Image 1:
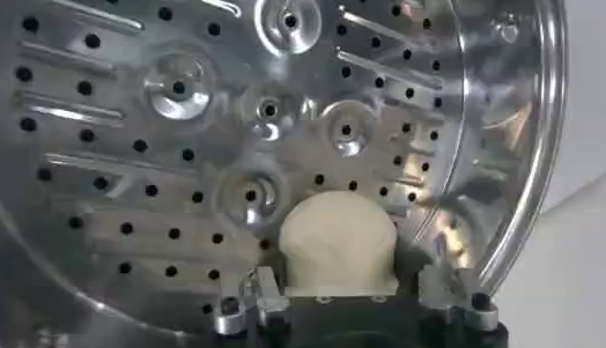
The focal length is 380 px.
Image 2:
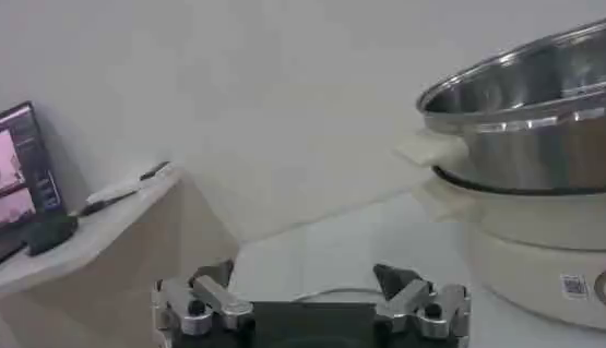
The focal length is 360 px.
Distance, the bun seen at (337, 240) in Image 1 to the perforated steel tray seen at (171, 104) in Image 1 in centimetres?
11.3 centimetres.

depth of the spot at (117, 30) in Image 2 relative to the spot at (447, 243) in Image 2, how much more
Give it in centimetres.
13.6 centimetres.

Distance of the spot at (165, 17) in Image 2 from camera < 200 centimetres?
Yes.

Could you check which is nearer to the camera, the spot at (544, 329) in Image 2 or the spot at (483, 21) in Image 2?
The spot at (544, 329) in Image 2.

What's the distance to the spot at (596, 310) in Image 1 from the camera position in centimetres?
36.9 centimetres.

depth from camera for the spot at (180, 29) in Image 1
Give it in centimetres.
19.7 centimetres.

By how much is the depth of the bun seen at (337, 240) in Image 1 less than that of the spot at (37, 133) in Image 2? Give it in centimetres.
50.4 centimetres.

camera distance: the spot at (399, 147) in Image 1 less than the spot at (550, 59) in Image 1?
No.

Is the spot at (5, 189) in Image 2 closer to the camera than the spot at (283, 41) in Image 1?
No.

